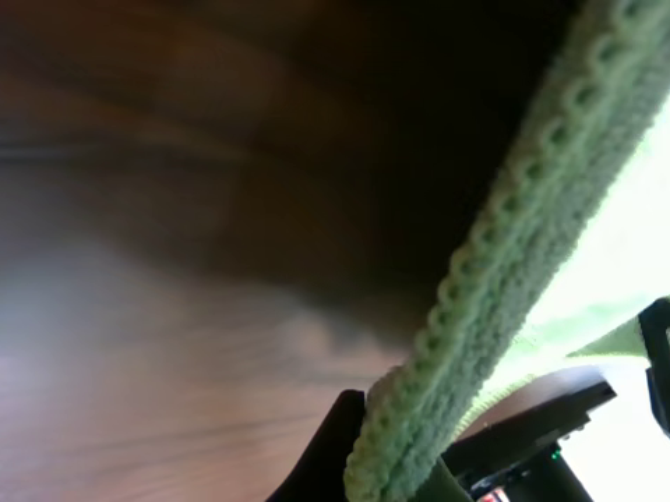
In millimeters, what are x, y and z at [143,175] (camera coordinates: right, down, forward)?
(-21, -9, 53)

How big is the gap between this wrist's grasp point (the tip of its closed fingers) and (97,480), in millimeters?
65

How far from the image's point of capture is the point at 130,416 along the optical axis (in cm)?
9.3

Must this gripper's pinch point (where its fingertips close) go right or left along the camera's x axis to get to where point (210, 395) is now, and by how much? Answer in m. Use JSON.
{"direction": "left", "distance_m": 0.033}

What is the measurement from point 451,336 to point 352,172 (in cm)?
2.9

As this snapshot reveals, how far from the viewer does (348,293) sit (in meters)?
0.093

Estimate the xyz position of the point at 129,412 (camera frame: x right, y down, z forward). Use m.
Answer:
(-0.040, 0.031, 0.091)

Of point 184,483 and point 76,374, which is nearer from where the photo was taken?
point 76,374

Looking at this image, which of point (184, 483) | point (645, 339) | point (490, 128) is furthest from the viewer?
point (645, 339)

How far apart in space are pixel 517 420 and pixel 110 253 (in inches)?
15.27

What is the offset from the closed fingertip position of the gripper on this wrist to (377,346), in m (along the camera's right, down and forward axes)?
(0.006, -0.008, 0.026)

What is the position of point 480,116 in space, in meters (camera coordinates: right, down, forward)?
(0.023, -0.021, 0.069)

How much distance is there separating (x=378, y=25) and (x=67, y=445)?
0.094 metres

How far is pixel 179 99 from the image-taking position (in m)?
0.047

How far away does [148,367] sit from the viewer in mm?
82

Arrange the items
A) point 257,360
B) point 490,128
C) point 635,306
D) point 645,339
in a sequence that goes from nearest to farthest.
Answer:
point 490,128
point 257,360
point 635,306
point 645,339

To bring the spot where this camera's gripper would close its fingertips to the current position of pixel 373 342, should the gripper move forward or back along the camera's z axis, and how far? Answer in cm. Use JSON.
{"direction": "forward", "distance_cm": 2.3}

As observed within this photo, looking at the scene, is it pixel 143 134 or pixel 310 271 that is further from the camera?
pixel 310 271

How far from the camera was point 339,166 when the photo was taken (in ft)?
0.211

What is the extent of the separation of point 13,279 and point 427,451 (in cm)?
5.9

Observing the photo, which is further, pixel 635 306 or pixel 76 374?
pixel 635 306

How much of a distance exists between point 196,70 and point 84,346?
47 mm

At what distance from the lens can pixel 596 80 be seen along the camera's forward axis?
0.059 meters

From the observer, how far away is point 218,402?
4.14 inches

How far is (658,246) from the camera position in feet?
0.540

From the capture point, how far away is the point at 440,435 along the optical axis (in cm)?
7.2

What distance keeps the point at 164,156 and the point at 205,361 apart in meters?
0.050
